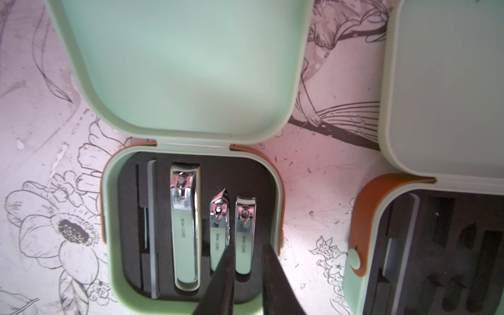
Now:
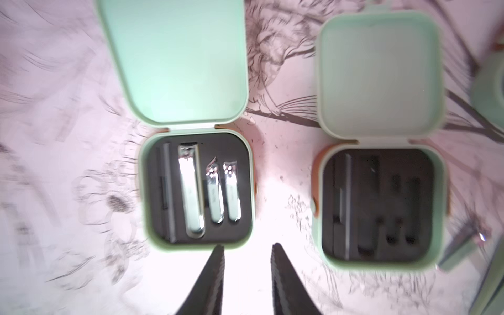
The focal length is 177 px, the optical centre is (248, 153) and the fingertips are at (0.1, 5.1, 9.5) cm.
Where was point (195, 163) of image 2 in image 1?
[195, 195]
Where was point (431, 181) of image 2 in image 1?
out of view
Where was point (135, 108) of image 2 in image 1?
[99, 102]
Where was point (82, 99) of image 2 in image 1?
[6, 68]
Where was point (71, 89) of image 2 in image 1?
out of view
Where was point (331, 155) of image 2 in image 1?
[395, 196]
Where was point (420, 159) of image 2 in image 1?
out of view
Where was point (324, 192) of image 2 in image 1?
[376, 244]
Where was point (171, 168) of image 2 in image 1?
[156, 197]
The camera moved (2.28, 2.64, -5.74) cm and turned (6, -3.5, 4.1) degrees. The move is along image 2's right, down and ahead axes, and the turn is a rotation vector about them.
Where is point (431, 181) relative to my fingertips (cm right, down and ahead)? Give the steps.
Same point in image 1: out of view, so can't triangulate
Depth by eye ≈ 15.6 cm
Right of the camera ≈ 16.3 cm
Down from the camera ≈ 2.3 cm
From the fingertips = (right, down, depth) − fingertips = (16.3, 2.3, 15.6) − (0.1, 5.1, 9.5) = (16.2, -2.8, 6.1) cm
Between the fingers? no
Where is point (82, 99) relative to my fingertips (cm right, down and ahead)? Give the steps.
Same point in image 1: (6, 68)
Lens distortion: small
With the camera's turn undone = (6, 68) rotated by (-6, 3.5, -4.1) degrees = (38, 110)
Parallax in x = 38 − 82 = -44 px
Pixels from centre = 38 − 248 = -210 px
Depth = (focal length × move right − pixels from centre × move ahead) / parallax = (177 × 2.28 − (-210) × (-5.74)) / (-44) = (403.56 − 1205.4) / (-44) = -801.84 / (-44) = 18.2 cm
Right of the camera ≈ -17.1 cm
Down from the camera ≈ -5.3 cm
From the fingertips = (right, down, depth) − fingertips = (-17.1, -5.3, 18.2) − (0.1, 5.1, 9.5) = (-17.2, -10.4, 8.7) cm
Between the fingers? no
